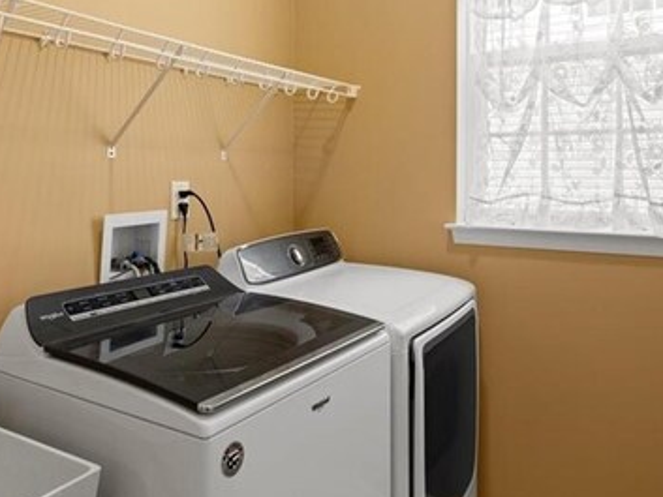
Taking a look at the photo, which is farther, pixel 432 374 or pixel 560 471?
pixel 560 471

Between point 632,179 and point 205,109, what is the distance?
1.44m

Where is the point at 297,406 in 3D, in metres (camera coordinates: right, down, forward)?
(-0.07, 0.32, 1.24)

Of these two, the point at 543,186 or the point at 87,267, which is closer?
the point at 87,267

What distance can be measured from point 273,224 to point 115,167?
819 millimetres

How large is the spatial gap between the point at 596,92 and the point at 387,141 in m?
0.77

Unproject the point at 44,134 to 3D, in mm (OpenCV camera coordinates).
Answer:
(-753, -299, 1634)

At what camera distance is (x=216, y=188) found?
7.32ft

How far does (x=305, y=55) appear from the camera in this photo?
103 inches

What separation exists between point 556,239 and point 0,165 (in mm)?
1691

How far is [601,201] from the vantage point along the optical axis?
2.04 m

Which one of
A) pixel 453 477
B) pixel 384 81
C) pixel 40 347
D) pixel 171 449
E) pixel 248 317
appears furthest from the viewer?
pixel 384 81

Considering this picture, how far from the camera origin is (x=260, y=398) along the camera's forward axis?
3.77ft

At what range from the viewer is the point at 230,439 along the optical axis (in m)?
1.07

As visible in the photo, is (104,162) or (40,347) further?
(104,162)

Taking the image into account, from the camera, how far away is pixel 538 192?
215 centimetres

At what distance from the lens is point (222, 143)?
2.25 metres

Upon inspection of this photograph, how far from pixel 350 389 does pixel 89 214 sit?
35.8 inches

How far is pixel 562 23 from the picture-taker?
2062 millimetres

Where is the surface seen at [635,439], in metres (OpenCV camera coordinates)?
(1.01, 0.64, 2.04)

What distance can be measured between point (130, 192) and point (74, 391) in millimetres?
810

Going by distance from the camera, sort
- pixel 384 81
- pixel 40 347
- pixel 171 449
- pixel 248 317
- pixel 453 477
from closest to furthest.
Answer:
pixel 171 449
pixel 40 347
pixel 248 317
pixel 453 477
pixel 384 81

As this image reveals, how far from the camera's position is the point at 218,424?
3.45 ft
